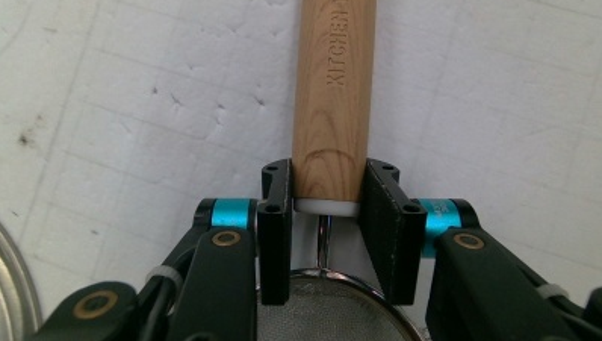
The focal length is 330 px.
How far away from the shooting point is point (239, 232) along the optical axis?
6.7 cm

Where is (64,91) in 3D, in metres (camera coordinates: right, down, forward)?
(-0.087, -0.029, 0.117)

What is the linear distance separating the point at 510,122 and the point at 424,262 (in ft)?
0.183

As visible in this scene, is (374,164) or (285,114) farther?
(285,114)

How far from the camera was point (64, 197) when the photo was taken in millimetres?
114

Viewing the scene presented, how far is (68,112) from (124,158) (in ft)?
0.091

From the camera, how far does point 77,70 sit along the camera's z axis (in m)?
0.117

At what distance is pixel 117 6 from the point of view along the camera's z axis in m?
0.118

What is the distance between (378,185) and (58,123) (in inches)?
4.54

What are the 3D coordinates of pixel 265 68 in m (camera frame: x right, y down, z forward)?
(-0.012, -0.035, 0.114)

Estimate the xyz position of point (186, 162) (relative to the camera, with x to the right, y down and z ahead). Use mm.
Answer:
(-40, -3, 113)

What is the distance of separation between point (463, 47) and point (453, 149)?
0.035 m

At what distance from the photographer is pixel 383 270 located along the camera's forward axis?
7.3 centimetres

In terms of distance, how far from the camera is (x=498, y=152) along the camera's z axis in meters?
0.108

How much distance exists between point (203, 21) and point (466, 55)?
0.301 feet

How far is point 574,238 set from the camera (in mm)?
105

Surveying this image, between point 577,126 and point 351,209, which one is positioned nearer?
point 351,209

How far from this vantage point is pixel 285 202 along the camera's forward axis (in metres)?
0.071

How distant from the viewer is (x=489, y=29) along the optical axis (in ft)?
0.363

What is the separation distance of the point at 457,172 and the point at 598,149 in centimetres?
4.5

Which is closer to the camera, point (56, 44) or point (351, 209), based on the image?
point (351, 209)
